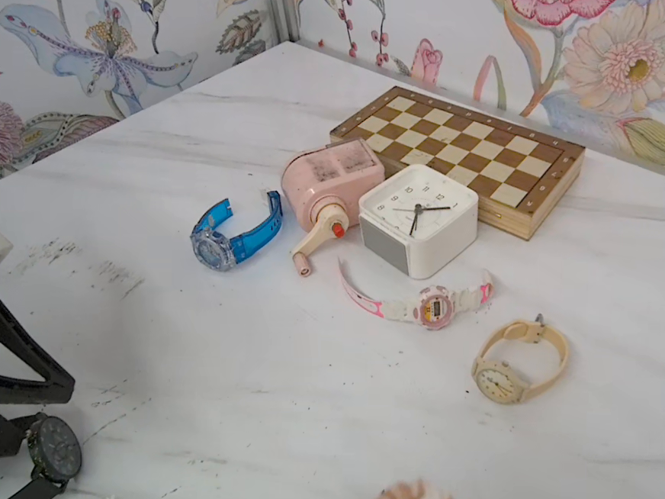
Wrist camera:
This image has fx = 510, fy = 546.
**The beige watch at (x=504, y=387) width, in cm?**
5.5 cm

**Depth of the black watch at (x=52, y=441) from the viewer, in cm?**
32.4 cm

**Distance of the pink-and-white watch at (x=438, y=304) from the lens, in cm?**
39.6 cm

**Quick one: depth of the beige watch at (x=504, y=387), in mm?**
353 mm

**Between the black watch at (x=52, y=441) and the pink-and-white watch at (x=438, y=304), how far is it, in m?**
0.272 m

